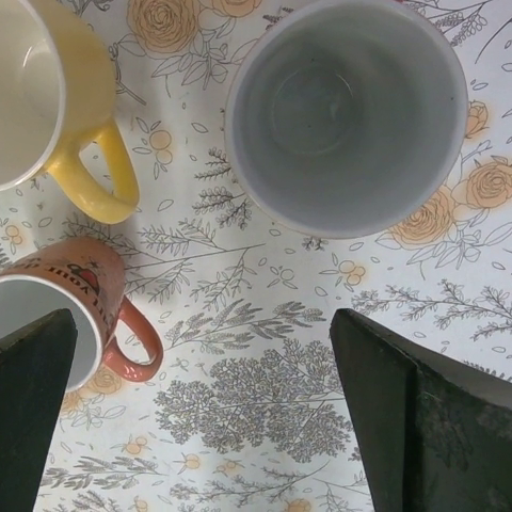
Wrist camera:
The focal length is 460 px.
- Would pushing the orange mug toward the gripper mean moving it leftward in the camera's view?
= no
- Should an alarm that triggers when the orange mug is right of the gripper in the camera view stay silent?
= yes
